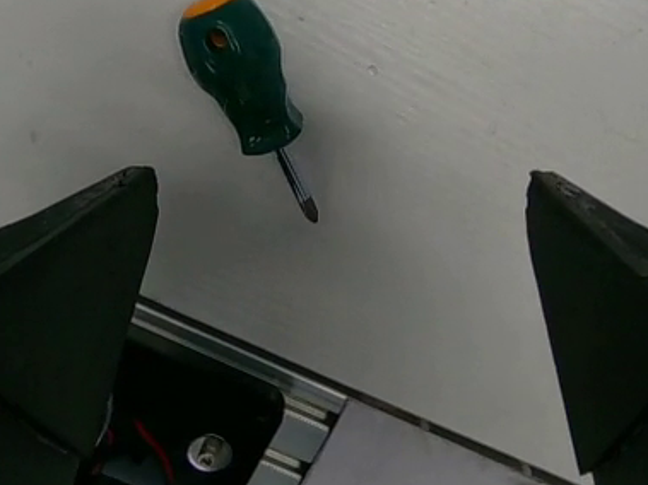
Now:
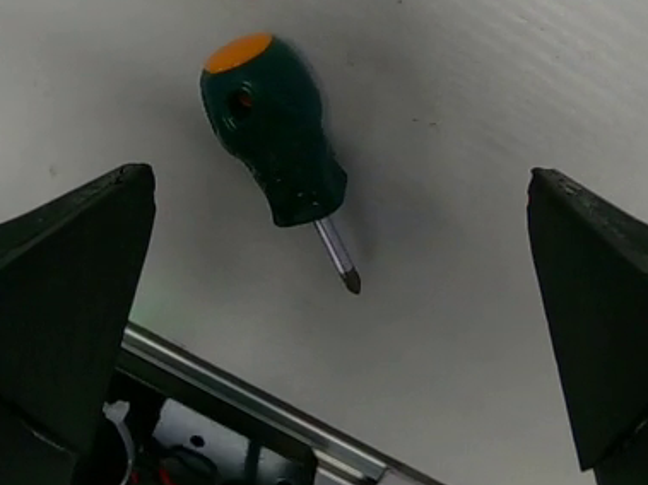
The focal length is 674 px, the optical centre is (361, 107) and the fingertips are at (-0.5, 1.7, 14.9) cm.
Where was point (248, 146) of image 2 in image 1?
[222, 77]
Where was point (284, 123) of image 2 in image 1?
[252, 61]
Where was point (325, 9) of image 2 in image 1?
out of view
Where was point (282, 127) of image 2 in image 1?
[250, 64]
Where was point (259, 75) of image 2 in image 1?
[229, 20]
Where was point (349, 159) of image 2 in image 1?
[302, 98]
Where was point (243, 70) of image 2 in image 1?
[216, 15]
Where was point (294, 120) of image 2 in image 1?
[260, 60]
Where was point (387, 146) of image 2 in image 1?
[334, 86]
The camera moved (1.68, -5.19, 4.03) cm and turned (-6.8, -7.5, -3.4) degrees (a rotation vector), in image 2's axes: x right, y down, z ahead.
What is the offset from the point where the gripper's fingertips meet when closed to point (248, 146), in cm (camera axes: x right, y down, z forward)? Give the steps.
In image 1: (222, 77)
Lens distortion: small
With the camera's turn undone = (222, 77) rotated by (6.8, 7.5, 3.4) degrees = (315, -8)
Shift in y = -8 − 146 = -154 px
Pixels from centre = -8 − 107 = -115 px
Depth = (focal length × move down − pixels from centre × move ahead) / shift = (674 × (-5.19) − (-115) × 4.03) / (-154) = (-3498.06 − (-463.45)) / (-154) = -3034.61 / (-154) = 19.7 cm
Right of the camera = (x − centre x) × depth / focal length = (248 − 361) × 19.7 / 674 = -3.3 cm
Down from the camera = (y − centre y) × depth / focal length = (146 − 107) × 19.7 / 674 = 1.1 cm
Offset = (right, down, depth) − fingertips = (-3.3, 1.1, 19.7) − (-0.5, 1.7, 14.9) = (-2.8, -0.6, 4.8) cm
Between the fingers? no
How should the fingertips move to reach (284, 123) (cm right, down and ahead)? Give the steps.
In image 1: (252, 61)
Lens distortion: small
With the camera's turn undone = (252, 61) rotated by (6.8, 7.5, 3.4) degrees = (346, -23)
Shift in y = -23 − 123 = -146 px
Pixels from centre = -23 − 107 = -130 px
Depth = (focal length × move down − pixels from centre × move ahead) / shift = (674 × (-5.19) − (-130) × 4.03) / (-146) = (-3498.06 − (-523.9)) / (-146) = -2974.16 / (-146) = 20.4 cm
Right of the camera = (x − centre x) × depth / focal length = (284 − 361) × 20.4 / 674 = -2.3 cm
Down from the camera = (y − centre y) × depth / focal length = (123 − 107) × 20.4 / 674 = 0.5 cm
Offset = (right, down, depth) − fingertips = (-2.3, 0.5, 20.4) − (-0.5, 1.7, 14.9) = (-1.8, -1.2, 5.5) cm
Between the fingers? no
